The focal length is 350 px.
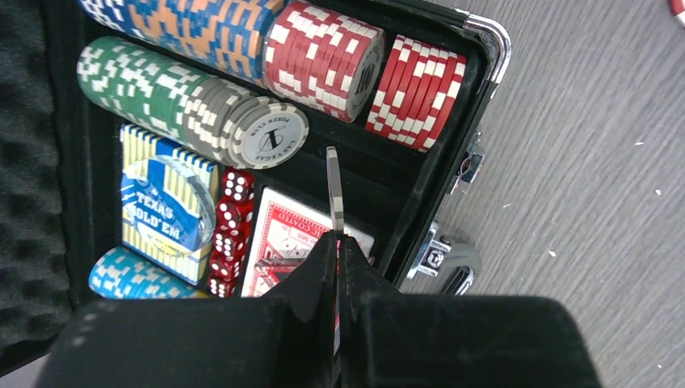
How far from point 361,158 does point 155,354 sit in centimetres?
15.6

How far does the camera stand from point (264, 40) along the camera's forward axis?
0.460 ft

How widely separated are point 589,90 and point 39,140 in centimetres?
28.7

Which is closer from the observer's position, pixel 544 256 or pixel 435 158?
pixel 435 158

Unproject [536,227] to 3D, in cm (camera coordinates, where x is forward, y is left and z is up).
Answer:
(17.1, -9.6, -1.6)

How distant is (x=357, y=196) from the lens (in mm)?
181

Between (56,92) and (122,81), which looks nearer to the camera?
(122,81)

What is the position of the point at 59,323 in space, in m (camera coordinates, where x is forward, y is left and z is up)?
(0.270, 0.221, -0.101)

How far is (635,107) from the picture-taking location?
0.141m

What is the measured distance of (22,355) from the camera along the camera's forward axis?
0.830 feet

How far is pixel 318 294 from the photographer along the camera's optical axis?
0.079 metres

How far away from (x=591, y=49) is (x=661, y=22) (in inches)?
0.86

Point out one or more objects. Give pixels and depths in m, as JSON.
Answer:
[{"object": "blue deck", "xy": [165, 206], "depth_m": 0.208}, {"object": "red card deck", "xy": [278, 234], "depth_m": 0.195}]

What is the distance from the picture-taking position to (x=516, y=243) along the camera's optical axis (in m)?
0.177

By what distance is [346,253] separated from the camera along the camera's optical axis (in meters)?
0.110

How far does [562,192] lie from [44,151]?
0.937 feet

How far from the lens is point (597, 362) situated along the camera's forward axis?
0.605 ft

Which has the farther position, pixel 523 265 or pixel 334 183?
pixel 523 265
